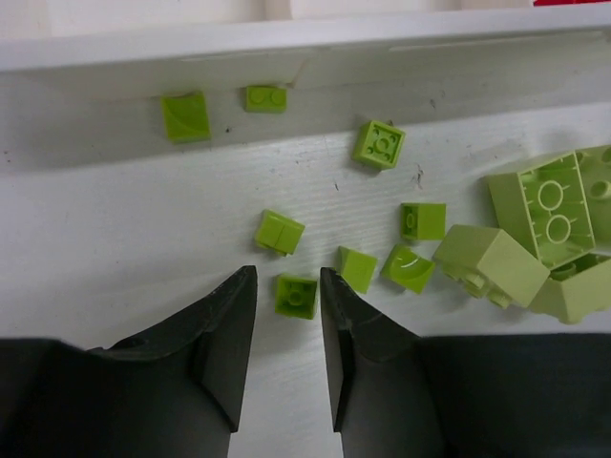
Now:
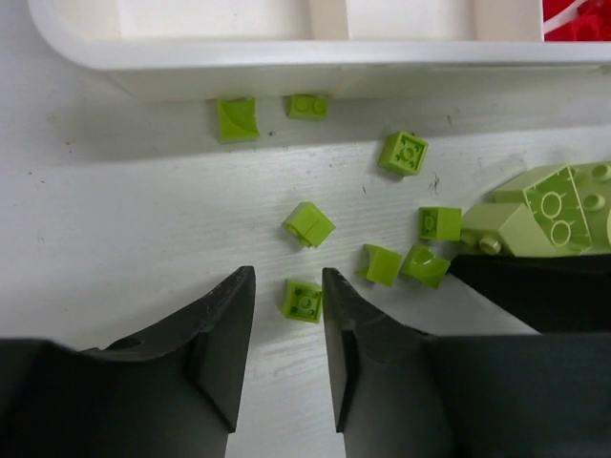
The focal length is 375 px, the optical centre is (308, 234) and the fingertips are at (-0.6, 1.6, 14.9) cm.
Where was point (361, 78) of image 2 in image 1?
[322, 62]
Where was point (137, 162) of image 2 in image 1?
[82, 169]
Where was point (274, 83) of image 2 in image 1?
[223, 74]
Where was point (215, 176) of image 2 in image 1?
[168, 181]
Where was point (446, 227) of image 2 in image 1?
[428, 226]
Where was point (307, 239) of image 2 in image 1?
[275, 248]
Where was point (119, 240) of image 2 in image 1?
[70, 253]
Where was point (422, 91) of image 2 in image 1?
[395, 73]
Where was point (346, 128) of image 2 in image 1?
[312, 119]
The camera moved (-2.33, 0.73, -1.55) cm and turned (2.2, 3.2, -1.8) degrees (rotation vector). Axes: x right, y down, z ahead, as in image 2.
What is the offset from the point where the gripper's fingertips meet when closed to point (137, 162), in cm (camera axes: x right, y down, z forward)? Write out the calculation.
In image 1: (82, 169)
Lens distortion: small
Without the rotation = (82, 169) rotated by (-2.2, -3.2, 1.8) degrees = (56, 174)
Shift in x = 56 − 137 = -81 px
Pixels from centre = 56 − 308 = -252 px
Depth = (focal length × move right − pixels from centre × move ahead) ÷ shift = (375 × (-2.33) − (-252) × (-1.55)) ÷ (-81) = (-873.75 − 390.6) ÷ (-81) = -1264.35 ÷ (-81) = 15.6 cm
Right of the camera = (x − centre x) × depth ÷ focal length = (137 − 308) × 15.6 ÷ 375 = -7.1 cm
Down from the camera = (y − centre y) × depth ÷ focal length = (162 − 234) × 15.6 ÷ 375 = -3.0 cm
From the fingertips = (right, down, depth) − fingertips = (-7.1, -3.0, 15.6) − (-0.6, 1.6, 14.9) = (-6.5, -4.6, 0.7) cm
Would closing now pinch that exact spot? no
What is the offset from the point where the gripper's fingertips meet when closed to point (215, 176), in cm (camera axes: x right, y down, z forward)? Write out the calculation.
In image 1: (168, 181)
Lens distortion: small
Without the rotation = (168, 181) rotated by (-2.2, -3.2, 1.8) degrees = (146, 190)
Shift in x = 146 − 215 = -69 px
Pixels from centre = 146 − 308 = -162 px
Depth = (focal length × move right − pixels from centre × move ahead) ÷ shift = (375 × (-2.33) − (-162) × (-1.55)) ÷ (-69) = (-873.75 − 251.1) ÷ (-69) = -1124.85 ÷ (-69) = 16.3 cm
Right of the camera = (x − centre x) × depth ÷ focal length = (215 − 308) × 16.3 ÷ 375 = -4.0 cm
Down from the camera = (y − centre y) × depth ÷ focal length = (176 − 234) × 16.3 ÷ 375 = -2.5 cm
From the fingertips = (right, down, depth) − fingertips = (-4.0, -2.5, 16.3) − (-0.6, 1.6, 14.9) = (-3.4, -4.1, 1.4) cm
Would closing now pinch that exact spot? no
